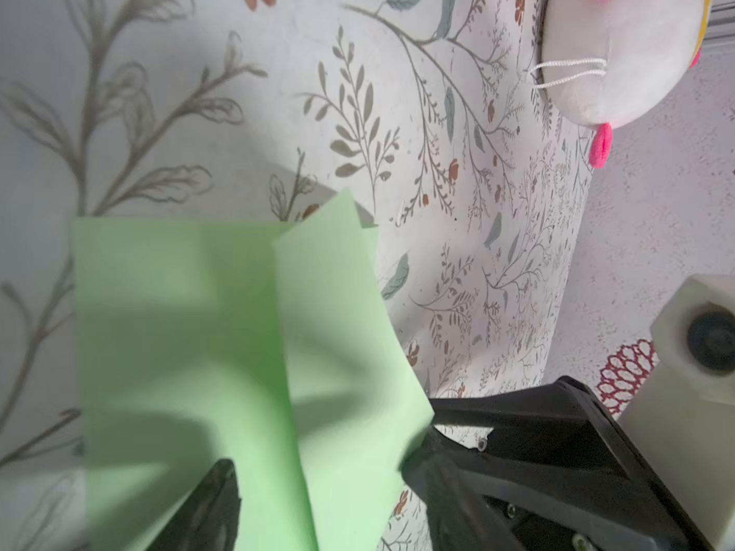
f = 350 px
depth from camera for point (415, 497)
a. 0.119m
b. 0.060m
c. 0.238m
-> c. 0.238m
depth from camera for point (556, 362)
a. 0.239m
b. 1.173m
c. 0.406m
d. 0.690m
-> d. 0.690m
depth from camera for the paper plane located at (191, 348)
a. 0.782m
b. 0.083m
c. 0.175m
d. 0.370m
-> b. 0.083m
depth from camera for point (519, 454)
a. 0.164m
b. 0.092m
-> a. 0.164m
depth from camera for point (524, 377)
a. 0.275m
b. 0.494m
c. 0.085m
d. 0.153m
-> b. 0.494m
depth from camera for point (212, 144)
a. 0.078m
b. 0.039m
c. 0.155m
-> a. 0.078m
